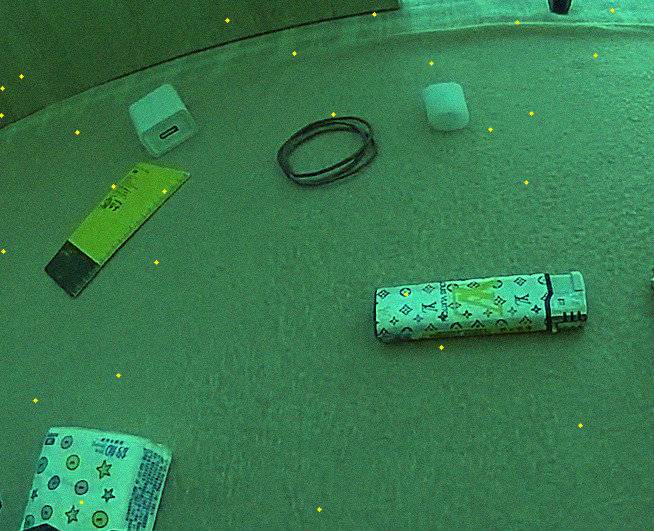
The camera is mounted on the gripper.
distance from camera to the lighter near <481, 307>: 20 cm
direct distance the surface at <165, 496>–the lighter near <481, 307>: 14 cm
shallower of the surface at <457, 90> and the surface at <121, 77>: The surface at <457, 90>
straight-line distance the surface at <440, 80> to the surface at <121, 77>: 30 cm
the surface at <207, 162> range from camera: 32 cm
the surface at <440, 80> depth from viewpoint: 31 cm
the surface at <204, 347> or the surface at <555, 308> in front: The surface at <555, 308>
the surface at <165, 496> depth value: 20 cm
